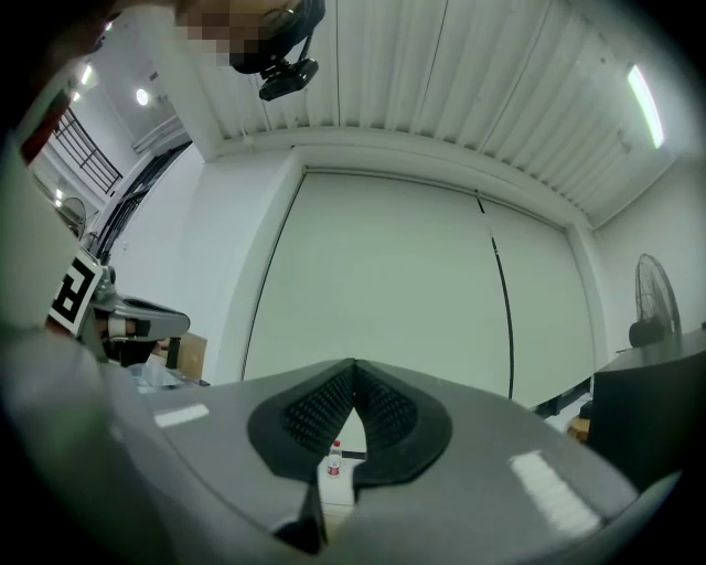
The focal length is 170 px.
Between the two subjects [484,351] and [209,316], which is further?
[484,351]

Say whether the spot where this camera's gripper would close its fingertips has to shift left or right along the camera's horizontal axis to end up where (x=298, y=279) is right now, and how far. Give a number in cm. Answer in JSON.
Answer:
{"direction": "left", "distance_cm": 34.7}

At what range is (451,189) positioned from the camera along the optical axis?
4.466ft

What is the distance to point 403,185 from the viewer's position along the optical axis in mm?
1350

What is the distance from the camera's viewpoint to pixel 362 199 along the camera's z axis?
1270 mm

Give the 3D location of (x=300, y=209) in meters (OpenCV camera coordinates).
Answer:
(-0.429, -0.561, 1.223)

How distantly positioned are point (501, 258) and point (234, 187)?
2.274 m

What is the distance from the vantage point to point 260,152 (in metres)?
1.280

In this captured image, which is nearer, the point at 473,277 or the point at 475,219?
the point at 473,277

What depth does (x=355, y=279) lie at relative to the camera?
101.6 cm

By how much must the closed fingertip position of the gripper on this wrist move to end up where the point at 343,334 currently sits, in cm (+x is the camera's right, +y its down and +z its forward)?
(-5.5, 25.3, 78.9)

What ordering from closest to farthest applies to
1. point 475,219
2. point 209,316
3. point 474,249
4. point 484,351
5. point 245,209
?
point 209,316 < point 484,351 < point 245,209 < point 474,249 < point 475,219

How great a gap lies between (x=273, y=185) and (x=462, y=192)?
1702 mm

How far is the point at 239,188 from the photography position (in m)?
1.072

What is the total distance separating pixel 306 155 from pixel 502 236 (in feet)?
6.423

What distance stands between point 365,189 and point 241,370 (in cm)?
159.9

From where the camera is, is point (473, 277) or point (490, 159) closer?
point (473, 277)

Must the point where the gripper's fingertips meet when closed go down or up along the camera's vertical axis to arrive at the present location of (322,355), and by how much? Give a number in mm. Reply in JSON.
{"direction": "down", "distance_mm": 362}

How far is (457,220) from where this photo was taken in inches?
48.27

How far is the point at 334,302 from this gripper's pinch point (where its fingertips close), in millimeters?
866

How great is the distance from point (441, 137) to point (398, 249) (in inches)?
50.54

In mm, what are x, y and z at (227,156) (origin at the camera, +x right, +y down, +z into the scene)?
(-1393, -1359, 1301)

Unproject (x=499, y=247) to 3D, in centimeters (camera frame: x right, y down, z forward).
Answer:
(123.3, -27.5, 114.6)

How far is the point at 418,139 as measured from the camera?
1.214 metres

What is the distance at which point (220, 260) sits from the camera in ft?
2.709

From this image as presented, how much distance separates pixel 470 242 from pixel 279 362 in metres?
1.574

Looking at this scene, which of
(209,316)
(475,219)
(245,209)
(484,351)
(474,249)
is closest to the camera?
(209,316)
